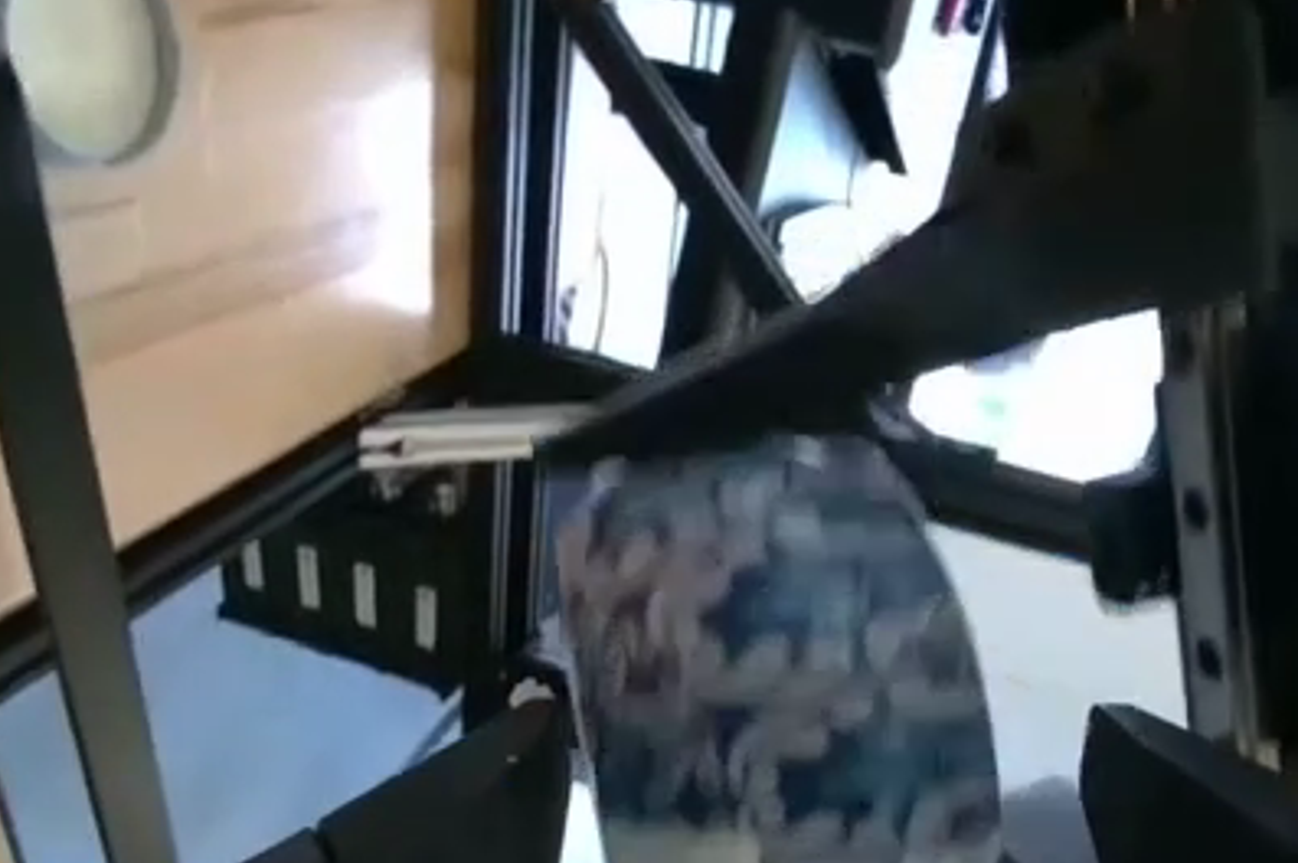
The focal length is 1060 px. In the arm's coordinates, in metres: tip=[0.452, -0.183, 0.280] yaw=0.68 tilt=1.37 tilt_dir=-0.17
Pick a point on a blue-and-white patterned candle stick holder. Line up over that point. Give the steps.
Blue-and-white patterned candle stick holder: pixel (776, 714)
Where the gripper would land: (17, 505)
Offset right in the picture ≈ -0.002 m
Offset up in the picture ≈ 0.015 m (as if seen from straight overhead; perspective puts the point's pixel below the landing spot)
Picture right, in the arm's axes = (cos(yaw), sin(yaw)) = (cos(0.68), sin(0.68)) = (0.778, 0.629)
Picture up, in the arm's axes = (-sin(yaw), cos(yaw)) = (-0.629, 0.778)
Move = offset right · picture right + offset up · picture up = -0.002 · (0.778, 0.629) + 0.015 · (-0.629, 0.778) = (-0.011, 0.010) m
New position = tip + move = (0.452, -0.183) + (-0.011, 0.010) = (0.441, -0.173) m
Length of the move = √((-0.011)² + 0.010²) = 0.015 m
Already lined up (within 0.02 m)? 0.015 < 0.02, so yes
